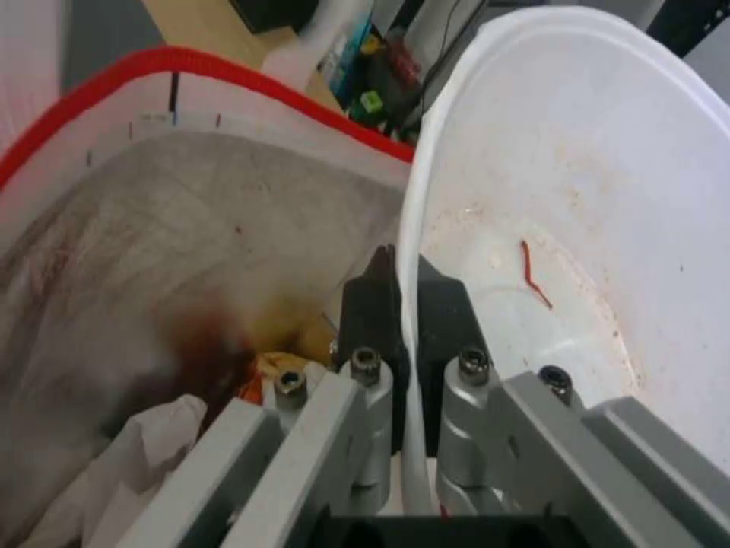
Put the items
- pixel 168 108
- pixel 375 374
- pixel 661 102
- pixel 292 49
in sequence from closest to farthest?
pixel 375 374
pixel 168 108
pixel 661 102
pixel 292 49

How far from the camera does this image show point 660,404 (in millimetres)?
203

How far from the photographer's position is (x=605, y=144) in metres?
0.189

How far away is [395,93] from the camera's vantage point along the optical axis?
1106 millimetres

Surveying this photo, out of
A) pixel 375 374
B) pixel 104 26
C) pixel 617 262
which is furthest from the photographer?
pixel 104 26

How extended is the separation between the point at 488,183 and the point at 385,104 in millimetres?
969

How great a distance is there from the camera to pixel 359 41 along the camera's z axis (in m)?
0.909

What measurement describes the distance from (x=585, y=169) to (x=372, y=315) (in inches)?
6.14

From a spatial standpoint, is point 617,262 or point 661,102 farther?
point 617,262

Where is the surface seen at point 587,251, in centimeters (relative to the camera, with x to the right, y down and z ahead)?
(12.8, -1.0, 21.3)

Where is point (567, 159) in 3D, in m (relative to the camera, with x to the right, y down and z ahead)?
(0.107, -0.045, 0.196)

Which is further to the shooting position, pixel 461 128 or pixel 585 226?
pixel 585 226

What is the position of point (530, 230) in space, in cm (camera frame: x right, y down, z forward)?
(9.5, -1.9, 21.4)

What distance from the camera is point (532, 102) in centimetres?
17.4

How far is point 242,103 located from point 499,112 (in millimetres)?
117

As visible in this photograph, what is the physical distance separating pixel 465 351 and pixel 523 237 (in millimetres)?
141

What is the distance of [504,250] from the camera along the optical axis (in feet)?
0.688

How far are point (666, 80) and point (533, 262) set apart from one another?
3.38 inches

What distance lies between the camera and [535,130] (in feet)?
0.607

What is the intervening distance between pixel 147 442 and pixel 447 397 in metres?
0.276

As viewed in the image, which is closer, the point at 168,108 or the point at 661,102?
the point at 168,108

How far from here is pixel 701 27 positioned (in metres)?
1.138

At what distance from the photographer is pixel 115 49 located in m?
0.452
